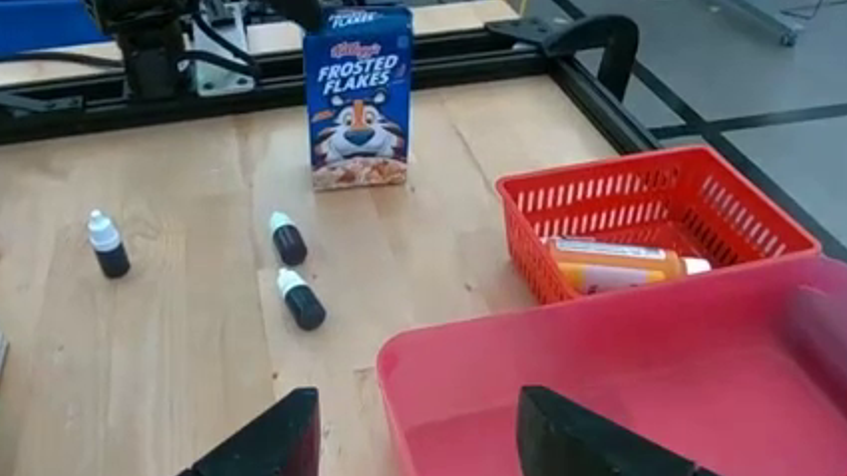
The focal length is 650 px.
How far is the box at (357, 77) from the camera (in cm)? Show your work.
Actual size ~ 12.6 cm
Opposite edges: (357, 8), (357, 186)
Apparent size = 186 - 8 = 178 px
Distance from the camera = focal length * actual size / apparent size = 650 * 12.6 / 178 = 46.0 cm
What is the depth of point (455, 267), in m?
0.433
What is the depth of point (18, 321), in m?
0.411
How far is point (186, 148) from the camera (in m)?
0.546
